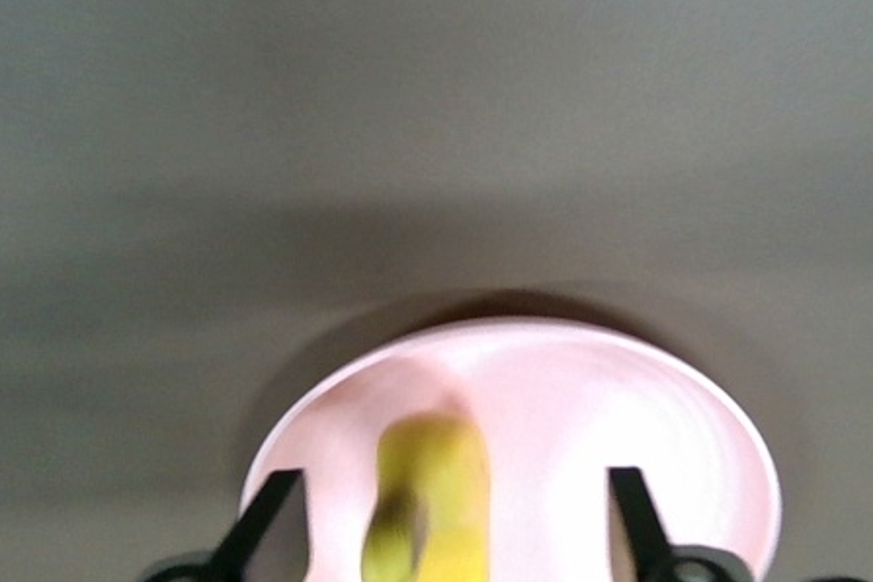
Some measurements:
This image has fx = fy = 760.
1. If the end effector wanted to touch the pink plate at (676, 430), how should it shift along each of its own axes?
right by 71mm; down by 23mm; forward by 98mm
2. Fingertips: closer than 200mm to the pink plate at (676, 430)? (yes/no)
yes
